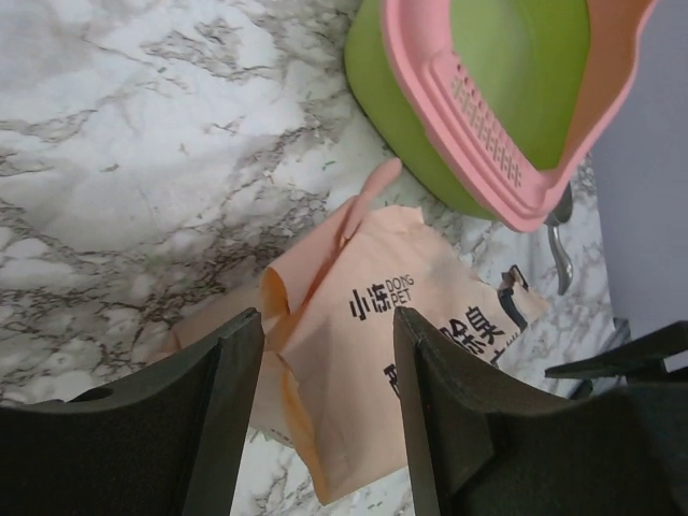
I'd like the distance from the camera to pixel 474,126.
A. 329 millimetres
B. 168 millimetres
A.
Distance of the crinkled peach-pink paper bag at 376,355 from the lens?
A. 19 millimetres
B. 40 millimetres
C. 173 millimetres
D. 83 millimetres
C.
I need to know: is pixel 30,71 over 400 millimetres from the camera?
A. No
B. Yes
A.
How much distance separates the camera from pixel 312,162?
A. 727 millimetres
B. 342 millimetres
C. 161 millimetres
B.
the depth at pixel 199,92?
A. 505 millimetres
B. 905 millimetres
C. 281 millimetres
C.
